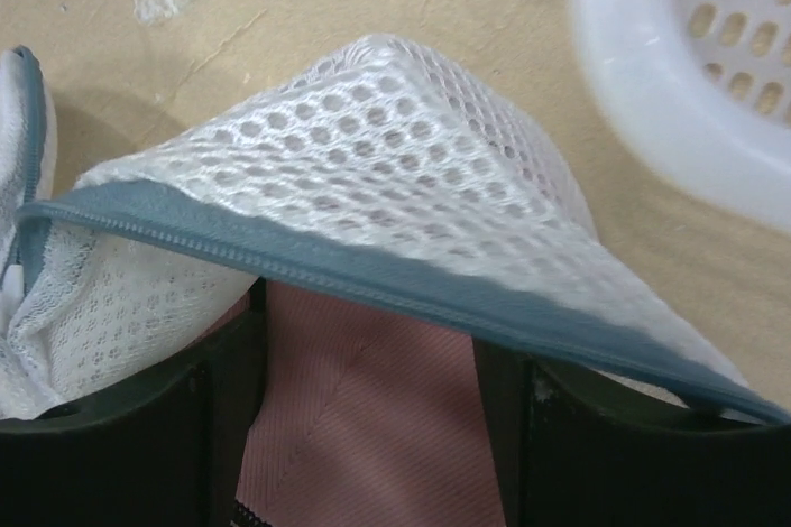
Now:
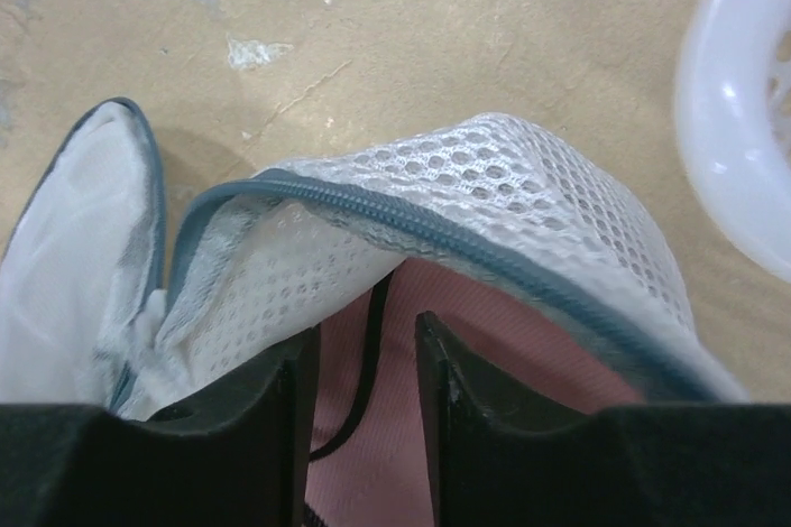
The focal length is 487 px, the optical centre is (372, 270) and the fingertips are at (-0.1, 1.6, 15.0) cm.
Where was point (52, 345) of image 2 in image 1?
out of view
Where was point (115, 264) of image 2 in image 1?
out of view
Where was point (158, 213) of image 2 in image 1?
[26, 175]
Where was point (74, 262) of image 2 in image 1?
out of view
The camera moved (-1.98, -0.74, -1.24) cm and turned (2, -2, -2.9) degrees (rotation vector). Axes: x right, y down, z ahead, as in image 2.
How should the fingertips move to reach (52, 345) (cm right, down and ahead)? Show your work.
Match in image 1: out of view, so can't triangulate
Depth by eye ≈ 14.3 cm
Right of the camera ≈ -9.6 cm
Down from the camera ≈ 2.3 cm
From the fingertips = (right, down, depth) - fingertips = (-9.6, 2.3, 14.3) - (-0.1, 1.6, 15.0) = (-9.5, 0.7, -0.7) cm
Between the fingers? no
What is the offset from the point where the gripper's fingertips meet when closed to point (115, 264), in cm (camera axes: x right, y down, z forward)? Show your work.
Match in image 1: out of view, so can't triangulate
Depth by eye ≈ 13.1 cm
Right of the camera = (x - centre x) * depth / focal length = (115 - 372) * 13.1 / 487 = -6.9 cm
Down from the camera = (y - centre y) * depth / focal length = (264 - 270) * 13.1 / 487 = -0.2 cm
From the fingertips = (right, down, depth) - fingertips = (-6.9, -0.2, 13.1) - (-0.1, 1.6, 15.0) = (-6.8, -1.8, -1.9) cm
Between the fingers? no
